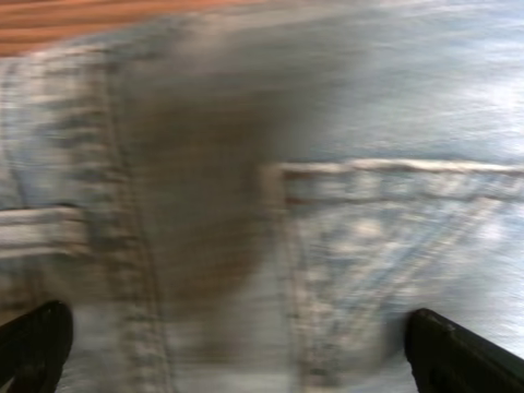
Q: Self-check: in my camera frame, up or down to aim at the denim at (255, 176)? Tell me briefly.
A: Up.
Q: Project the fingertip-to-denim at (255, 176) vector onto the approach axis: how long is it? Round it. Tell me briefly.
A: 0.02 meters from the fingertips.
